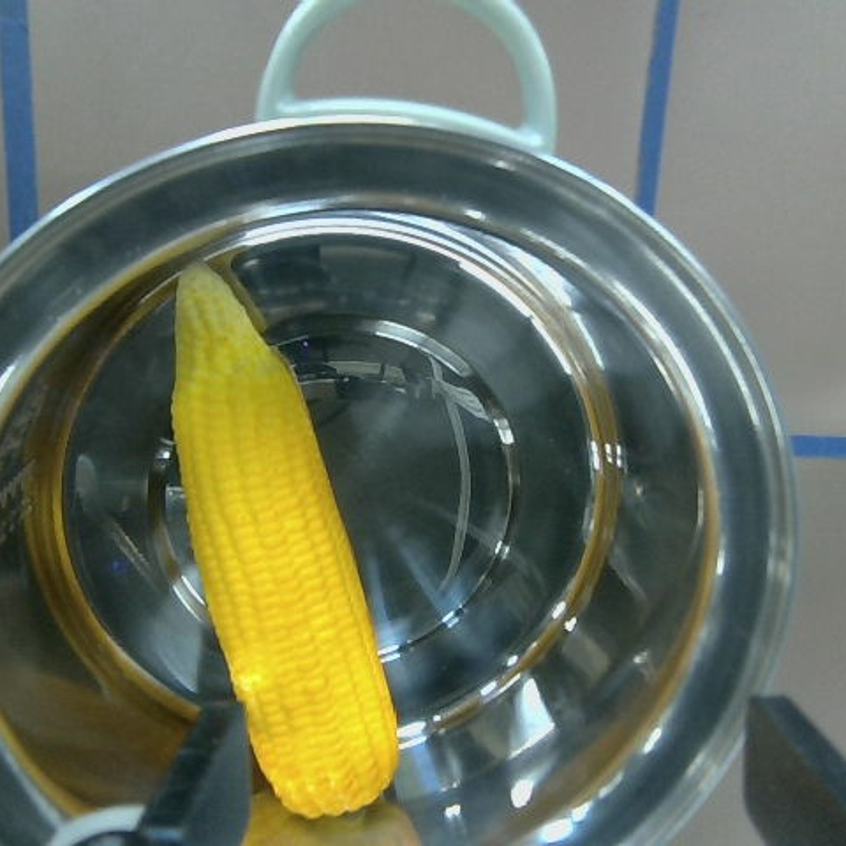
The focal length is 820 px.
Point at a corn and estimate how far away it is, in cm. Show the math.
Pixel: (286, 600)
Edges: (195, 265), (342, 811)
Size in the image = √((342 − 195)² + (811 − 265)²) = 565 px
Physical size ≈ 17.2 cm
Distance = focal length × physical size / size in the image = 820 × 17.2 / 565 = 25.0 cm
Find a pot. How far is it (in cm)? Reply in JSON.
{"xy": [545, 409], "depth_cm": 27.9}
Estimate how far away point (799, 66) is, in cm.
32.1
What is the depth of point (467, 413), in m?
0.294
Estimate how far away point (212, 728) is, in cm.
13.4
